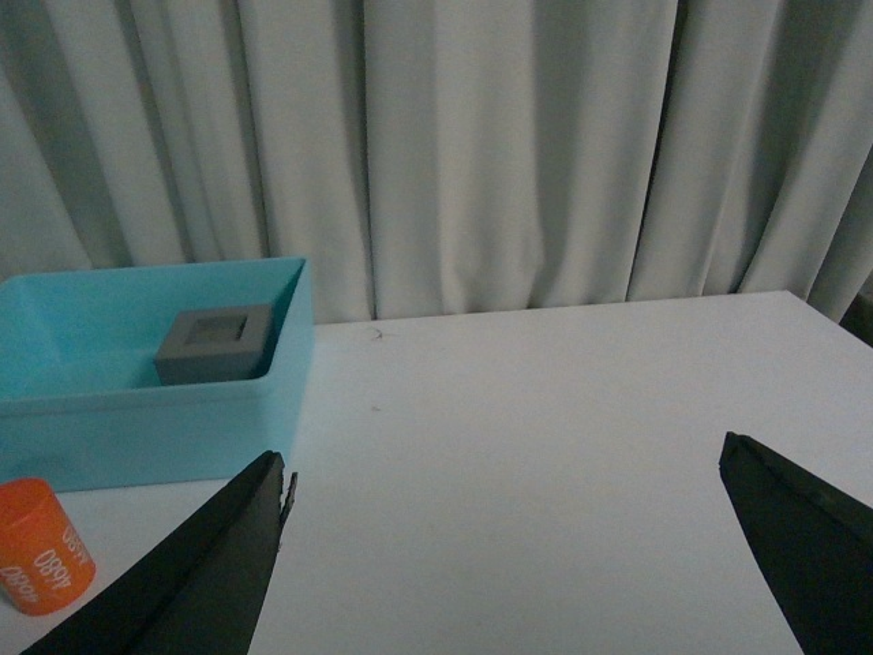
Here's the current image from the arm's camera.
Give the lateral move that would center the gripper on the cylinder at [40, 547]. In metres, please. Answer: Around 0.257 metres left.
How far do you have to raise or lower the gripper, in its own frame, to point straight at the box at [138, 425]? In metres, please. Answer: It's 0.199 metres down.
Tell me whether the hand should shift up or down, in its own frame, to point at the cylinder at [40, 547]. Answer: You'd move down.
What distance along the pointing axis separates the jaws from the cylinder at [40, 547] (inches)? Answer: About 5.8 inches.
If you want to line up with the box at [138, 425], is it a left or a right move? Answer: My answer: left.
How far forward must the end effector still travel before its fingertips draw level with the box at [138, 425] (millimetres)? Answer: I'd say 248 millimetres.
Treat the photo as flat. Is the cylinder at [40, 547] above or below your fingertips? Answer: In the photo, the cylinder at [40, 547] is below the fingertips.
